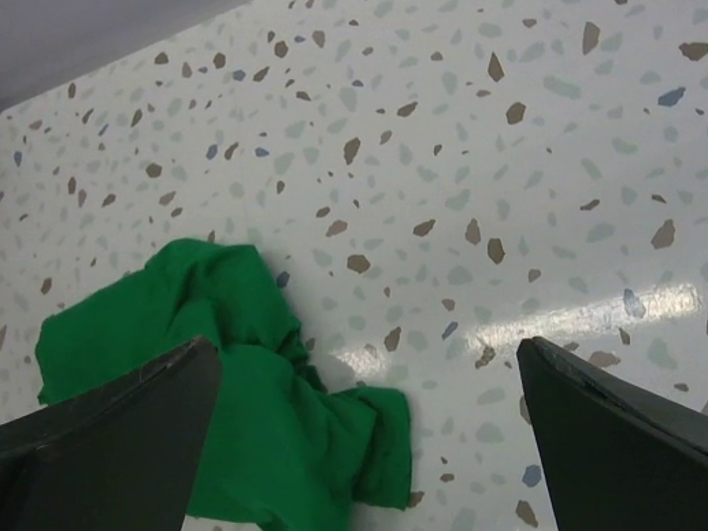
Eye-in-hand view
(1) For my depth test, please say which of point (95, 435) and point (589, 122) is the farther object.
Options: point (589, 122) | point (95, 435)
Solution: point (589, 122)
(2) Determine whether point (627, 192) is positioned at a distance of less than 8.7 inches from the camera.
Options: No | Yes
Solution: No
(3) What depth would a depth sensor at the camera report for point (693, 299)?
Options: 27.4 inches | 13.8 inches
Solution: 13.8 inches
(4) From this vantage point, how far off is point (571, 346)?
Options: 14.7 inches | 9.8 inches | 6.5 inches
Solution: 14.7 inches
(5) Give me the depth of point (167, 273).
Options: 18.8 inches | 11.1 inches | 31.7 inches
Solution: 18.8 inches
(6) How far does the camera sit from point (355, 127)?
Options: 49.5 inches | 18.8 inches | 30.6 inches
Solution: 18.8 inches
(7) Compute the norm of the vector from point (571, 346) to point (95, 435).
Options: 7.0 inches | 27.1 inches | 13.8 inches
Solution: 13.8 inches
